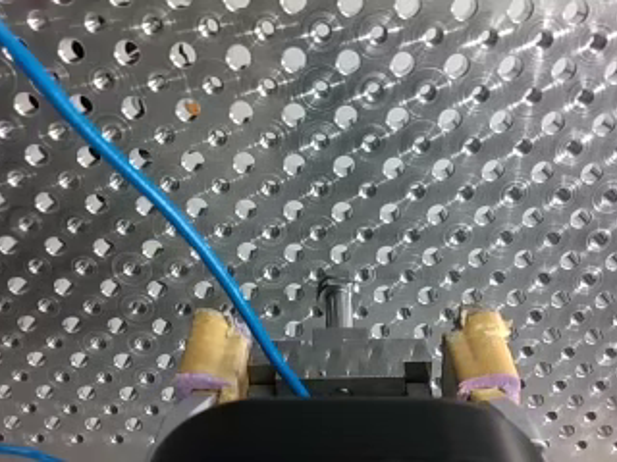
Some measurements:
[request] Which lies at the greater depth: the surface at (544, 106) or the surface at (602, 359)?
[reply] The surface at (602, 359).
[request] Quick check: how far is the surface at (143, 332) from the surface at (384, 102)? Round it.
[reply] About 15 centimetres.
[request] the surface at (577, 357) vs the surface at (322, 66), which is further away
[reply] The surface at (577, 357).
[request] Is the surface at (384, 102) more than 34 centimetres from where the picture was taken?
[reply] No.
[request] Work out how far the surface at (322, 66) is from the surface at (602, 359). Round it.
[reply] About 19 centimetres.
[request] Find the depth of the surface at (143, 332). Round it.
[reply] About 27 centimetres.
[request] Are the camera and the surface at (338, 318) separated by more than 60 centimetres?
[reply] No.
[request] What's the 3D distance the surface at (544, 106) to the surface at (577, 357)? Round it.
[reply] About 12 centimetres.
